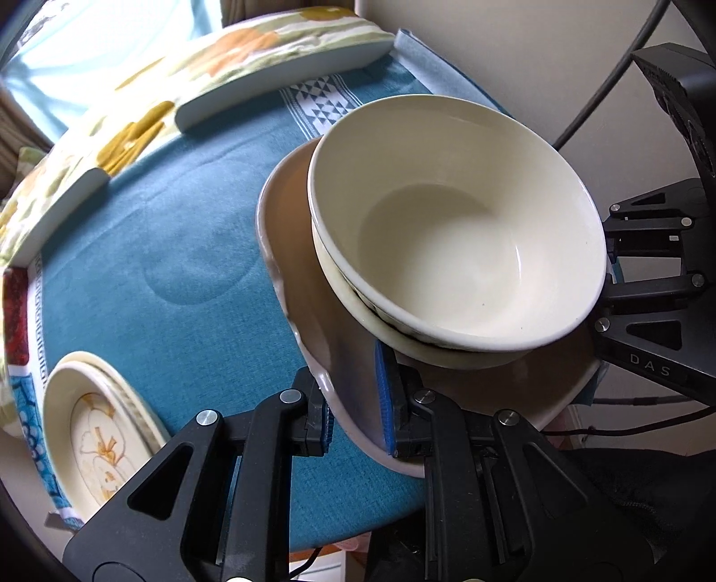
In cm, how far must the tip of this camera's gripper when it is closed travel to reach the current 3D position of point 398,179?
8.9

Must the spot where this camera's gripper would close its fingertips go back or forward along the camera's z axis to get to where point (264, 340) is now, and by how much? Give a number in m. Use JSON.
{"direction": "forward", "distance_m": 0.046}

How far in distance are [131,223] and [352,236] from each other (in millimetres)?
242

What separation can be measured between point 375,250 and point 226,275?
124 millimetres

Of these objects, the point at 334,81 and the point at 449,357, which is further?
the point at 334,81

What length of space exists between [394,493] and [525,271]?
0.522ft

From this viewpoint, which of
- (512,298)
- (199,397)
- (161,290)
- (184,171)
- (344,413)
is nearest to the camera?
(344,413)

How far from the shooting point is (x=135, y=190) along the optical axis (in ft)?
0.698

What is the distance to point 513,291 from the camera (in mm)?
123

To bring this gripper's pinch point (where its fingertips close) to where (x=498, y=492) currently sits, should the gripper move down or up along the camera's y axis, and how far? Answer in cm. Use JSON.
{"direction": "down", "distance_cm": 2.3}

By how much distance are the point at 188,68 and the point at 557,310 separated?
3.518 ft

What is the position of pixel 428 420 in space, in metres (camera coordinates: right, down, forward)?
(0.021, 0.043, 0.073)

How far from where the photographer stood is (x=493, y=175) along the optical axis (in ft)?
0.424

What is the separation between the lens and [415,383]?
0.287 ft

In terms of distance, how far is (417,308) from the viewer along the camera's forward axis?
12.2 centimetres

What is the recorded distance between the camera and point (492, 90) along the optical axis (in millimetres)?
525

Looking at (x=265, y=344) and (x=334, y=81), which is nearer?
(x=265, y=344)

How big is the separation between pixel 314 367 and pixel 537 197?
131 mm

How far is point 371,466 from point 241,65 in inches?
34.91

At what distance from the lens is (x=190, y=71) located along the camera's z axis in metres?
0.570

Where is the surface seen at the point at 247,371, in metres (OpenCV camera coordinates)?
(-0.075, 0.064, 0.168)

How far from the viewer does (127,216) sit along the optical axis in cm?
20.7

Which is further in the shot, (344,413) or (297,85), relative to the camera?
(297,85)

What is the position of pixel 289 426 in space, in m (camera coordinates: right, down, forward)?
(-0.020, 0.044, 0.071)

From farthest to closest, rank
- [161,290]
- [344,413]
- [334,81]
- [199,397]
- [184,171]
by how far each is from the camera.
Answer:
[334,81]
[184,171]
[161,290]
[199,397]
[344,413]

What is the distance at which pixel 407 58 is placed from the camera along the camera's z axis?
24.3 cm

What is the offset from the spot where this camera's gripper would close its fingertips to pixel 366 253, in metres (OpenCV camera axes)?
(0.004, -0.046, 0.001)
